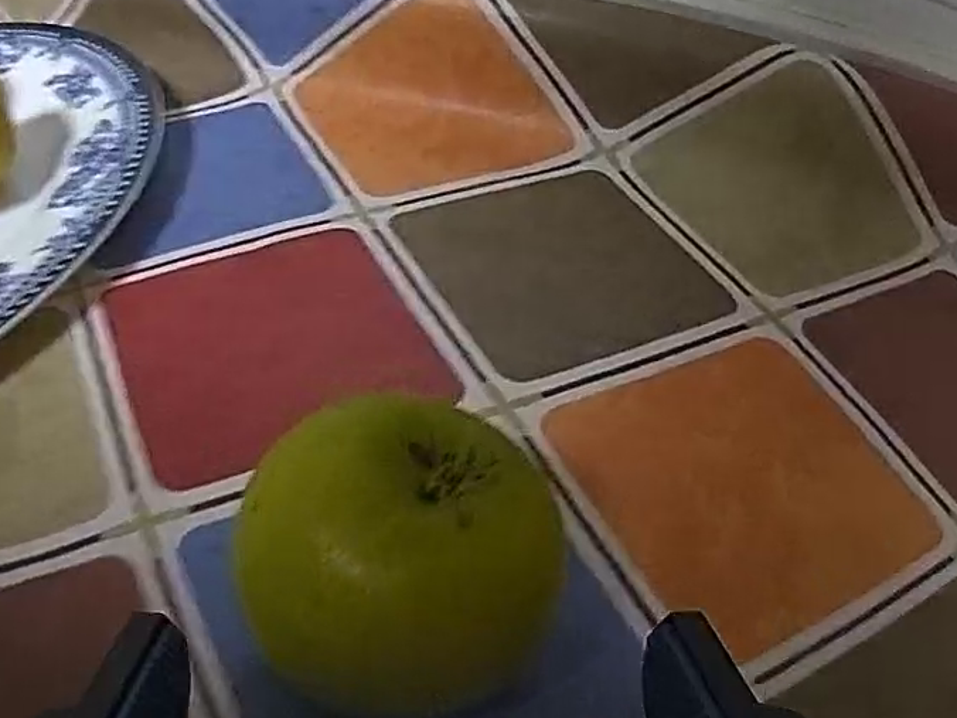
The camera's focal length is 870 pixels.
The big green apple at pixel (398,550) appears at a camera distance of 4.4in.
The blue-patterned plate at pixel (108,181) appears at a camera distance of 8.5in.
To grasp the big green apple at pixel (398,550), the gripper must open about 1.9in.
The distance of the big green apple at pixel (398,550) from the blue-patterned plate at pixel (108,181) is about 6.0in.
